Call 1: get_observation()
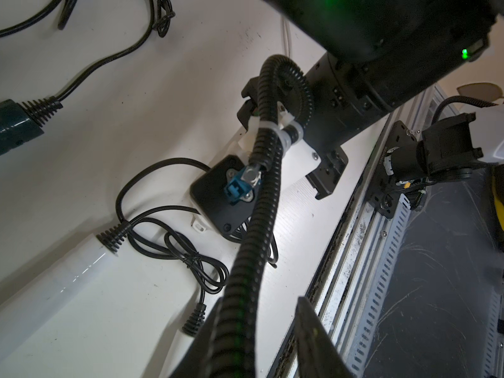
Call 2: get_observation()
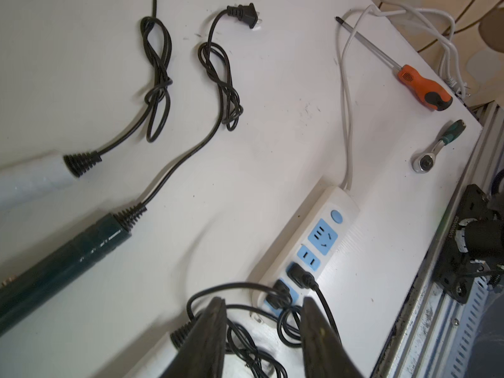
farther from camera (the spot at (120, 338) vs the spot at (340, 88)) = the spot at (340, 88)
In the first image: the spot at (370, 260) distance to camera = 0.363 m
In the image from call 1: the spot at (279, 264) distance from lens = 0.304 m
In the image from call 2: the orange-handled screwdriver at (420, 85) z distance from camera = 0.367 m
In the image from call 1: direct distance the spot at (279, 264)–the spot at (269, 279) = 0.024 m
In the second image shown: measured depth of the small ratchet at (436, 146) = 0.369 m
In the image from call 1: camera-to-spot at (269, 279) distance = 0.295 m
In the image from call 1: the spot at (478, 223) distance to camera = 0.512 m
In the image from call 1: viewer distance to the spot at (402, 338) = 0.364 m
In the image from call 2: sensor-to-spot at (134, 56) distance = 0.286 m
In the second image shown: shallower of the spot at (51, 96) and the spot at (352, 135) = the spot at (51, 96)
